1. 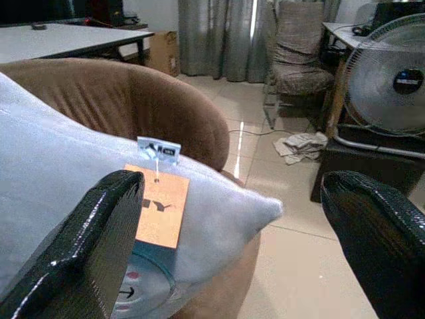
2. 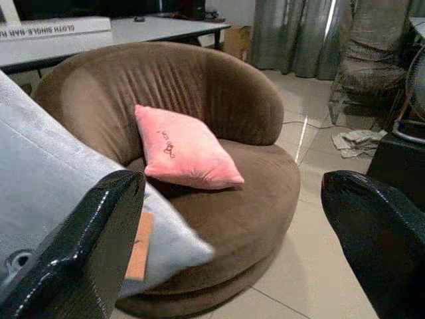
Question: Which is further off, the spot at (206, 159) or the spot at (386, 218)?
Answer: Probably the spot at (206, 159).

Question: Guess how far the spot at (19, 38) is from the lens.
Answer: Approximately 1.112 meters.

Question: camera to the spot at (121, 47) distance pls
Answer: 0.930 meters.

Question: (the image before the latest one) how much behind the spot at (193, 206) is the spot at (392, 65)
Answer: That's about 0.786 meters.

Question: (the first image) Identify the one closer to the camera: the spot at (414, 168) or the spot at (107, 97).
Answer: The spot at (107, 97) sits closer.

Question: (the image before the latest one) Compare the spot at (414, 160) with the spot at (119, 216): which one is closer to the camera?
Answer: The nearer one is the spot at (119, 216).

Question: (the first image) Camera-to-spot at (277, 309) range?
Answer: The camera is 0.856 meters from the spot at (277, 309).

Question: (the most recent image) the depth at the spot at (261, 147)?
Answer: Depth: 1.006 meters.

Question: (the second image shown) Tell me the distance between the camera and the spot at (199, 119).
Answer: Depth: 1.016 meters.

